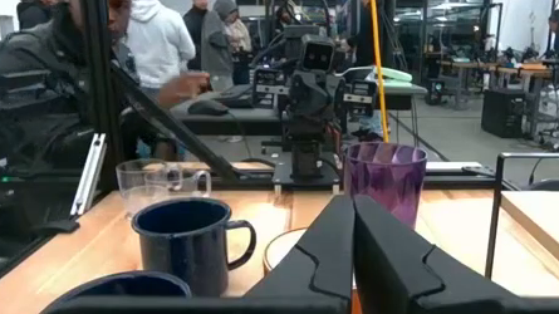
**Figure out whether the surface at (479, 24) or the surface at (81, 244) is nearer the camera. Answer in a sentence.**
The surface at (81, 244) is closest.

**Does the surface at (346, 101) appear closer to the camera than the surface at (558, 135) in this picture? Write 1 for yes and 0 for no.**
1

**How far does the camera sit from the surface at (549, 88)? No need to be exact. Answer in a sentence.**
That's 394 cm.

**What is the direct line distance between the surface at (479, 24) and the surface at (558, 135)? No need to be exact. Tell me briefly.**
178 cm or so.

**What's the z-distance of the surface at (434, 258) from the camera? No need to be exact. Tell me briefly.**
7 cm.

